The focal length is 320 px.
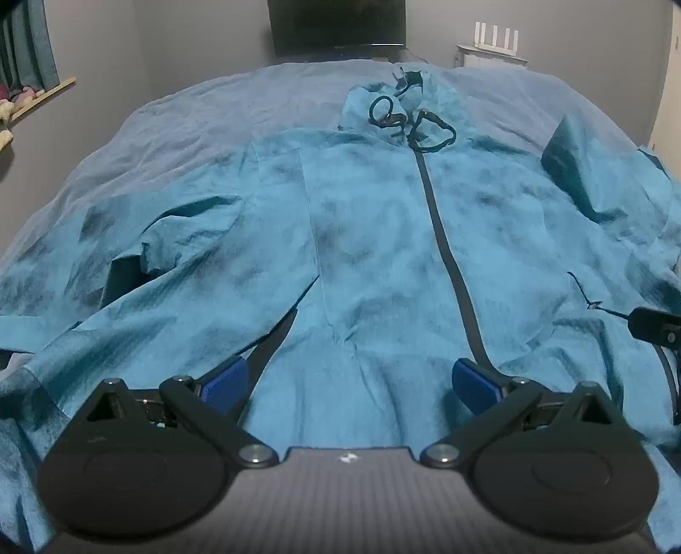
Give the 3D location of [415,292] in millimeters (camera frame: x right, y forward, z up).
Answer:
(64, 315, 0)

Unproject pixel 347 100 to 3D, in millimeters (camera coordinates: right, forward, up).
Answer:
(-4, 588, 403)

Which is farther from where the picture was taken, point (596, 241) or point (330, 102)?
point (330, 102)

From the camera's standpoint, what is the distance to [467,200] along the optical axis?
0.43 m

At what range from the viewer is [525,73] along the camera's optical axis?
0.74m

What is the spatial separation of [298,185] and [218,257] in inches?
7.02

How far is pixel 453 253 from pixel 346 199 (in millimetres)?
161

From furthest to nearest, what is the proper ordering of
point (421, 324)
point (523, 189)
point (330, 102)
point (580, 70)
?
point (580, 70)
point (330, 102)
point (523, 189)
point (421, 324)

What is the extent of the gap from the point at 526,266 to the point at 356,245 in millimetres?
203

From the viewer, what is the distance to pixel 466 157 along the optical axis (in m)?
0.50

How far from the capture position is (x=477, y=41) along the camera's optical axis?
1.47 m

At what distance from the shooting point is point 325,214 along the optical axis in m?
0.40

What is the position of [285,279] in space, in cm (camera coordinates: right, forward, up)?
(-6.3, 31.1, 1.3)

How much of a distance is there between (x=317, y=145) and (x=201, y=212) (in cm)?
25.2

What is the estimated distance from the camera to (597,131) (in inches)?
22.52

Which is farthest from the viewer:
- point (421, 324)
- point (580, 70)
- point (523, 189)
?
point (580, 70)

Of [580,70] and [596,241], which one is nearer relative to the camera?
[596,241]

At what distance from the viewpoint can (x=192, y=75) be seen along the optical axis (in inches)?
63.03

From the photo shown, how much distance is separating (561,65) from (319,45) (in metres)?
1.65

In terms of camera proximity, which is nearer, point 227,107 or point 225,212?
point 225,212

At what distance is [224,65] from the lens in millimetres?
1586

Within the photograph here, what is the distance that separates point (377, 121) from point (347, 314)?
0.43m

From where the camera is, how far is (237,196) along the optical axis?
1.232 feet
